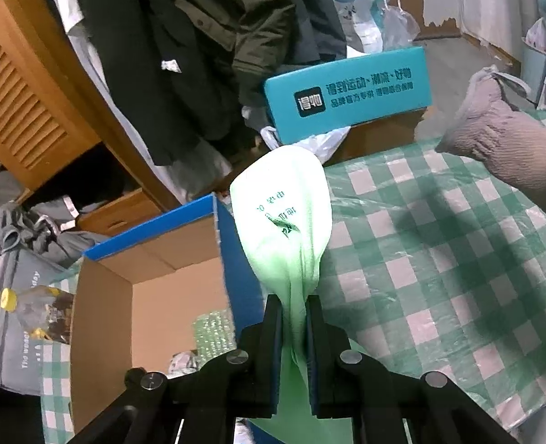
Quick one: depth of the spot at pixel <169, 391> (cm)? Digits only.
6.7
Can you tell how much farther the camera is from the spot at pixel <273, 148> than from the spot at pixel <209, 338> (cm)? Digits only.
23.7
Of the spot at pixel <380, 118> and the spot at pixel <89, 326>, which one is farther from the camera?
spot at pixel <380, 118>
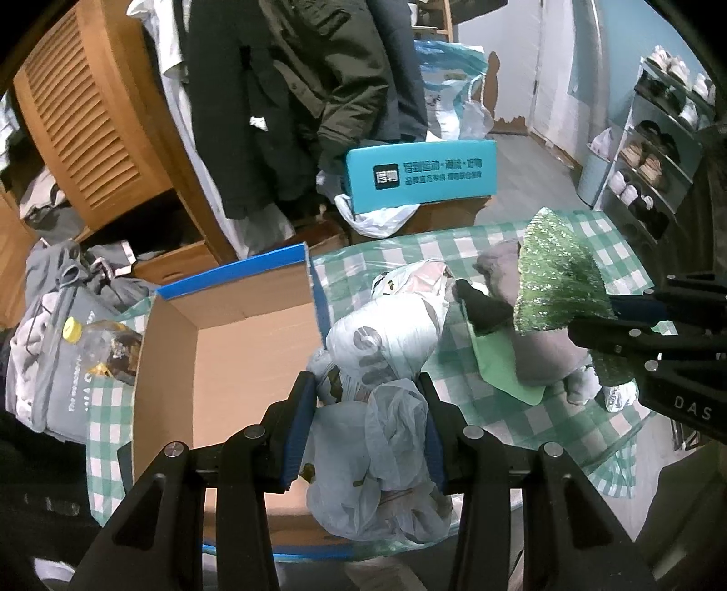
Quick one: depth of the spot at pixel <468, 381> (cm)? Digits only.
31.3
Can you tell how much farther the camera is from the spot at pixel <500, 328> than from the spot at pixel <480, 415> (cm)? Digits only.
5.3
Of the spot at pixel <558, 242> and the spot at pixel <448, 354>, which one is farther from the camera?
spot at pixel <448, 354>
